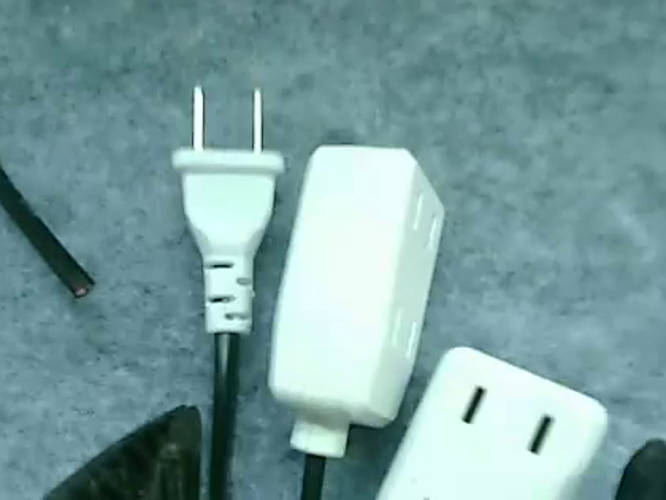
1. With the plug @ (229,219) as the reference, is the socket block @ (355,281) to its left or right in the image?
Right
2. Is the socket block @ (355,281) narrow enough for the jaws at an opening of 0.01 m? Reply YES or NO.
NO
